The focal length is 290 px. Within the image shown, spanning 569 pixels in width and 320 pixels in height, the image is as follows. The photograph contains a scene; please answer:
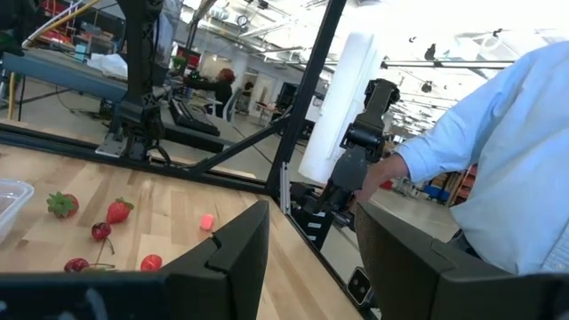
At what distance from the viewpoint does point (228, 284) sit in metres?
0.056

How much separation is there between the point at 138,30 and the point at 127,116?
0.186 m

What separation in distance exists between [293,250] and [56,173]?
0.471m

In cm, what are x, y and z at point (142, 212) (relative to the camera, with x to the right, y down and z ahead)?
(-25.5, 8.8, 50.5)

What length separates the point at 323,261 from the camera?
1.894ft

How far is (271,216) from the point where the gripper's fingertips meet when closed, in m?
0.609

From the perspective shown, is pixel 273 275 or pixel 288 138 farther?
pixel 288 138

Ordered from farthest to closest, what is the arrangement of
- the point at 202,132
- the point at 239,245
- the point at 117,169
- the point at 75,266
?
the point at 202,132 → the point at 117,169 → the point at 75,266 → the point at 239,245

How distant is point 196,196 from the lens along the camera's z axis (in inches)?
25.56

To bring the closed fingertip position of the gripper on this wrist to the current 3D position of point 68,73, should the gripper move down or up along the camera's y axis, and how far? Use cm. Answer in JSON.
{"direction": "up", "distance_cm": 30.1}

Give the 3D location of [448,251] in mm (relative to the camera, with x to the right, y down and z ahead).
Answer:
(38, 21, 67)

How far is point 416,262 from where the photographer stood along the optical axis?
2.55 inches

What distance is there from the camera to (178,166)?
720mm

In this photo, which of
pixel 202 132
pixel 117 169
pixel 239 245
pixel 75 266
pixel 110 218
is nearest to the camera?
pixel 239 245

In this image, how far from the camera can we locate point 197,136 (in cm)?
96.2

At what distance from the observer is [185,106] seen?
1108 mm

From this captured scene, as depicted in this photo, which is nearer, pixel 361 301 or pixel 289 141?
pixel 361 301

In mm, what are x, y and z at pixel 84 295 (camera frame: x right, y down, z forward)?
(-25, 16, 35)

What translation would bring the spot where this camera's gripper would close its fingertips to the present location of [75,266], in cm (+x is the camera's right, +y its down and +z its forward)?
(-25.0, 9.8, 21.3)

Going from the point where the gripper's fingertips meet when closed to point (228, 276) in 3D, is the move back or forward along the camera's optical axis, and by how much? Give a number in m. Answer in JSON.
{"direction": "back", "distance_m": 0.053}

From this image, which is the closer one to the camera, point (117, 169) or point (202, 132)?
point (117, 169)

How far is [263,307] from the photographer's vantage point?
1.310 ft

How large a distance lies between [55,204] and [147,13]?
1.228 ft

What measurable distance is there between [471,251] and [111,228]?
605 millimetres

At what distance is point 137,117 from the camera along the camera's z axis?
24.76 inches

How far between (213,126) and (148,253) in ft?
2.252

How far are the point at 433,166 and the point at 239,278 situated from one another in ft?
1.951
